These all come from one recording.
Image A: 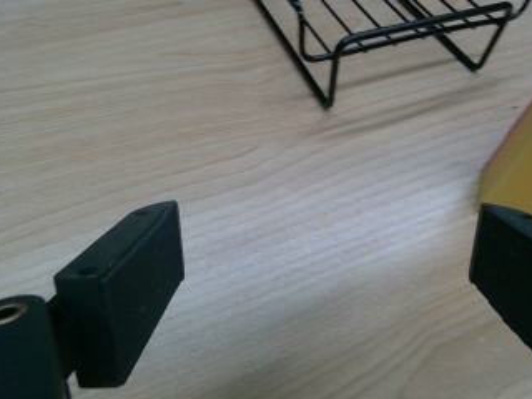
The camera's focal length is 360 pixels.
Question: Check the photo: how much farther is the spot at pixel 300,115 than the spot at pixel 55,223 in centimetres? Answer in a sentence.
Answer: The extra depth of the spot at pixel 300,115 over the spot at pixel 55,223 is 3.5 cm.

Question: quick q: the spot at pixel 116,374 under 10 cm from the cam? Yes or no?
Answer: Yes

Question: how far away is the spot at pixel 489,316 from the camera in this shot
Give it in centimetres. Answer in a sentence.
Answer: The camera is separated from the spot at pixel 489,316 by 13.9 cm.

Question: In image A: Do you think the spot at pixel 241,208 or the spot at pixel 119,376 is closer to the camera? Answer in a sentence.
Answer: Comparing how far the spot at pixel 241,208 and the spot at pixel 119,376 are from the camera, the nearer is the spot at pixel 119,376.

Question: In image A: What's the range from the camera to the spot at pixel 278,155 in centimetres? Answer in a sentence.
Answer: The spot at pixel 278,155 appears at a camera distance of 18.7 cm.

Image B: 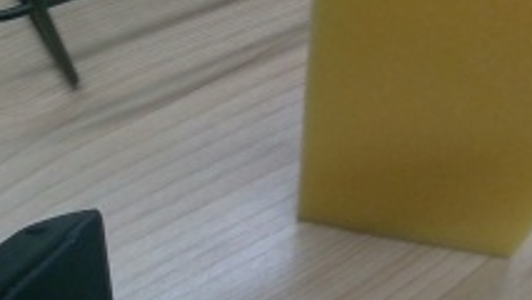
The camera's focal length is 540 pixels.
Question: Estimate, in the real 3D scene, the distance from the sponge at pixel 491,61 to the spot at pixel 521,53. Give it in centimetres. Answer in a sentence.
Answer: The straight-line distance between the sponge at pixel 491,61 and the spot at pixel 521,53 is 0.6 cm.

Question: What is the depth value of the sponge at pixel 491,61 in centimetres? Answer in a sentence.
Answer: The depth at the sponge at pixel 491,61 is 10.6 cm.

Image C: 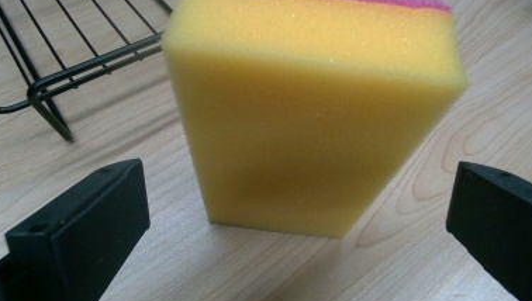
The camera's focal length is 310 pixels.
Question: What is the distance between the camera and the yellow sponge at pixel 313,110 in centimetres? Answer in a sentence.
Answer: The z-distance from the camera to the yellow sponge at pixel 313,110 is 7.7 cm.

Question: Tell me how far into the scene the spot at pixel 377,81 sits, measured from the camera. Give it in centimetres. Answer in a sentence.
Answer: The camera sees the spot at pixel 377,81 at a depth of 6.8 cm.

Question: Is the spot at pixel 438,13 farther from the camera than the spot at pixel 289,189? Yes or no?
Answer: No

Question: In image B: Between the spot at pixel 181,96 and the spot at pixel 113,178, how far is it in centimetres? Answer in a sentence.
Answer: Going straight from the spot at pixel 113,178 to the spot at pixel 181,96 covers 4.0 cm.

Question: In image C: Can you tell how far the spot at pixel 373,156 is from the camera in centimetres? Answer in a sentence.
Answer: From the lens, the spot at pixel 373,156 is about 9.2 cm away.

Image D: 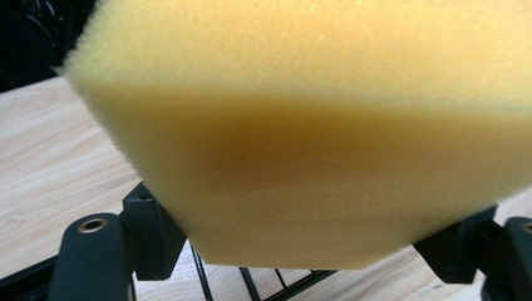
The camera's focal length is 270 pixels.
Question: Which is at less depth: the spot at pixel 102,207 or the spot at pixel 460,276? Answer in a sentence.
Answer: From the camera's viewpoint, the closer of the spot at pixel 102,207 and the spot at pixel 460,276 is the spot at pixel 460,276.

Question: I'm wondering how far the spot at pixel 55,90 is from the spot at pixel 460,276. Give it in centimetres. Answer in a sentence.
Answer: The direct distance between the spot at pixel 460,276 and the spot at pixel 55,90 works out to 37.8 cm.

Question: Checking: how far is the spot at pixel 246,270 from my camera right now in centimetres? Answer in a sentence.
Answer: The depth at the spot at pixel 246,270 is 18.4 cm.

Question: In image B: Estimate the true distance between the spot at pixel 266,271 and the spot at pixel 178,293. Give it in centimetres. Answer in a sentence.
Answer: The vector from the spot at pixel 266,271 to the spot at pixel 178,293 has a length of 2.6 cm.

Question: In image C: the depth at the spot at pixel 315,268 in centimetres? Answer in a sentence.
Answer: The photo places the spot at pixel 315,268 at a depth of 14.7 cm.

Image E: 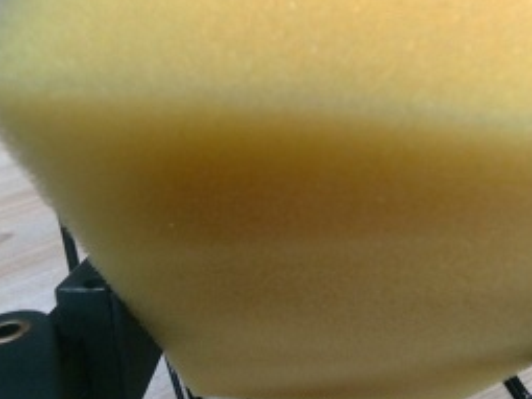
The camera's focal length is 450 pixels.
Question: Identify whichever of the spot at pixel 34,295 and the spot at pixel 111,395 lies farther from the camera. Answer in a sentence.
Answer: Between the spot at pixel 34,295 and the spot at pixel 111,395, the more distant from the lens is the spot at pixel 34,295.

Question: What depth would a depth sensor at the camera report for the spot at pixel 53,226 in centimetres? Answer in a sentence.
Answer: The distance from the camera to the spot at pixel 53,226 is 19.6 cm.

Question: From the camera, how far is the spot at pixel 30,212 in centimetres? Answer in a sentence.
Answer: The camera sees the spot at pixel 30,212 at a depth of 20.0 cm.

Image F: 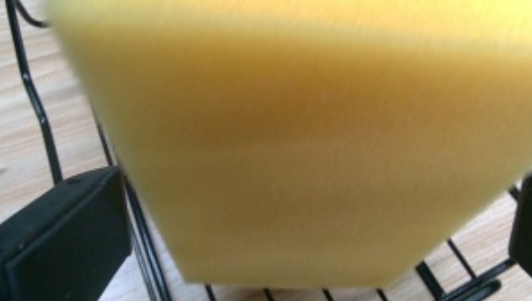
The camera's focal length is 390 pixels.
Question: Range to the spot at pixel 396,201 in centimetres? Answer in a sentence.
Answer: The z-distance from the camera to the spot at pixel 396,201 is 7.7 cm.

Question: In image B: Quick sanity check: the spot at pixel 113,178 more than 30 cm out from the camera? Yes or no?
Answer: No

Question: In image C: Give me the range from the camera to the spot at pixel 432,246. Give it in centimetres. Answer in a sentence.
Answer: From the look of it, the spot at pixel 432,246 is 15.7 cm from the camera.

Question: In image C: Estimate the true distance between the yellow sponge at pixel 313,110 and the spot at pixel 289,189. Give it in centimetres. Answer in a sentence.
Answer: Measured in 3D, the distance from the yellow sponge at pixel 313,110 to the spot at pixel 289,189 is 4.5 cm.

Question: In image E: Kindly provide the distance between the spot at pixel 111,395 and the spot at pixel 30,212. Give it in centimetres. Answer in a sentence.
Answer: The estimated distance from the spot at pixel 30,212 to the spot at pixel 111,395 is 14.8 cm.

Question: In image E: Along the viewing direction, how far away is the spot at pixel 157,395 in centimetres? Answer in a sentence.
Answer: Looking through the camera, the spot at pixel 157,395 is about 16.0 cm away.

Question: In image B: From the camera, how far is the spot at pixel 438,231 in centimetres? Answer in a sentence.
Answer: The spot at pixel 438,231 lies at roughly 15.8 cm from the camera.

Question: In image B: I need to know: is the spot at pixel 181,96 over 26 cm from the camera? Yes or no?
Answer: No

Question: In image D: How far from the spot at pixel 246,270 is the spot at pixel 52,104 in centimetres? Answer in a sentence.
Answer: The direct distance between the spot at pixel 52,104 and the spot at pixel 246,270 works out to 27.1 cm.

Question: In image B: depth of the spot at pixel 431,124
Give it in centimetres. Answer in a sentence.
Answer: The spot at pixel 431,124 has a depth from the camera of 12.4 cm.

